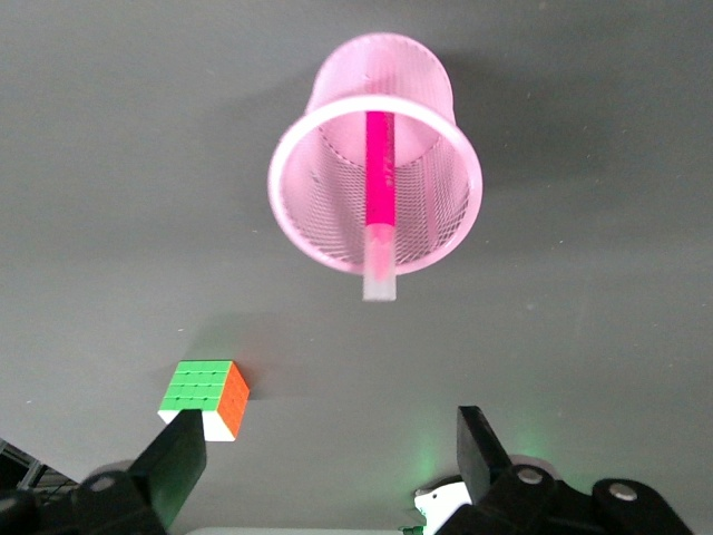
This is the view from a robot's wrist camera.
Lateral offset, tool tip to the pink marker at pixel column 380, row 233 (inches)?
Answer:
right 0.8 inches
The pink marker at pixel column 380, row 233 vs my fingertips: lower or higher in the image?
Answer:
higher
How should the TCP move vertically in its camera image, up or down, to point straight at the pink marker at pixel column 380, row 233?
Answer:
up
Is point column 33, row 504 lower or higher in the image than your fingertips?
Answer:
lower
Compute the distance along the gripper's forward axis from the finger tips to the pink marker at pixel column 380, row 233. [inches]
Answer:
1.7 inches
